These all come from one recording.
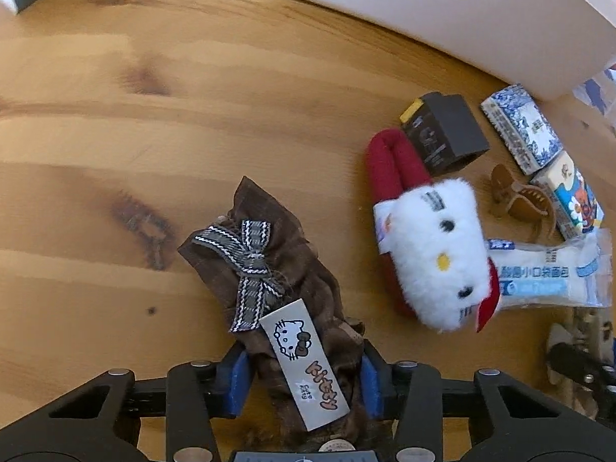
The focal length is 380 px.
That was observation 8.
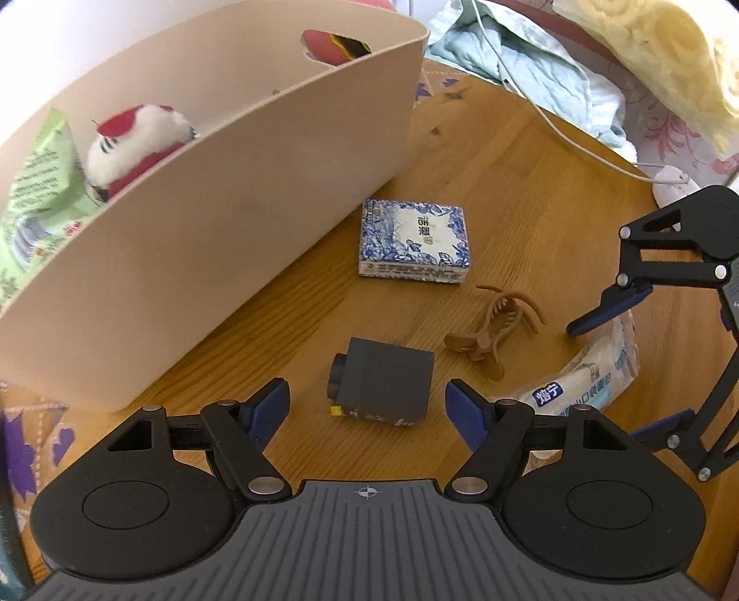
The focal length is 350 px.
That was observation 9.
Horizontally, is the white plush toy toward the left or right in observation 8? right
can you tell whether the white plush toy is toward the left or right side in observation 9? left
